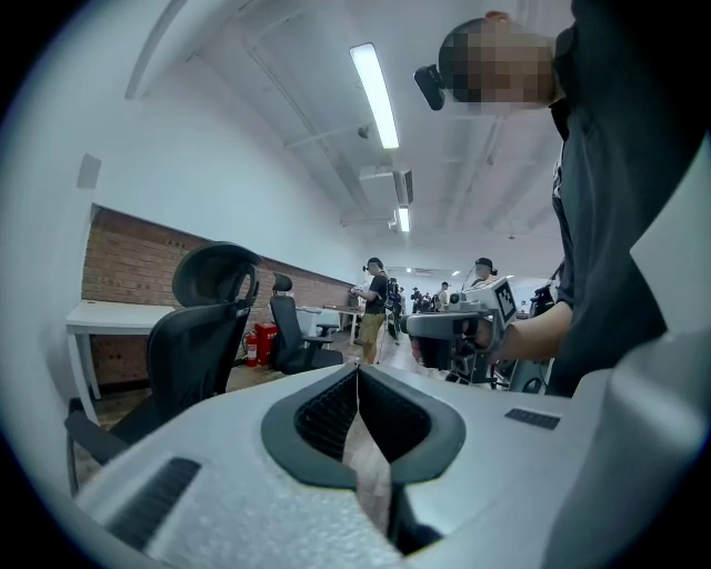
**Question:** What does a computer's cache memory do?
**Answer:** It keeps frequently used data close to the processor so that it can be reached faster.

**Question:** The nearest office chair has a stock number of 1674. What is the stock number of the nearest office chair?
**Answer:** The nearest office chair's stock number is 1674.

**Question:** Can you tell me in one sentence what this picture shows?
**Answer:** A fisheye view over a gripper's dark jaws shows a bright room with office chairs, white tables along a wall and several people, one of them close by on the right holding a device.

**Question:** How far are the red fire extinguisher @ (x=251, y=350) and pixel (x=473, y=203) from each other?
**Answer:** 17.2 feet

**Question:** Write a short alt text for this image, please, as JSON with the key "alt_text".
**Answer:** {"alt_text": "Wide-angle view from a gripper in a white-walled workspace with office chairs, desks and people standing around"}

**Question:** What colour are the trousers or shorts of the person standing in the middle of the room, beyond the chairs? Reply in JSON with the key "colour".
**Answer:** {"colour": "tan"}

**Question:** Would the red fire extinguisher @ (x=251, y=350) be more than 2.2 feet from the camera in this shot? Answer yes or no.
**Answer:** Yes

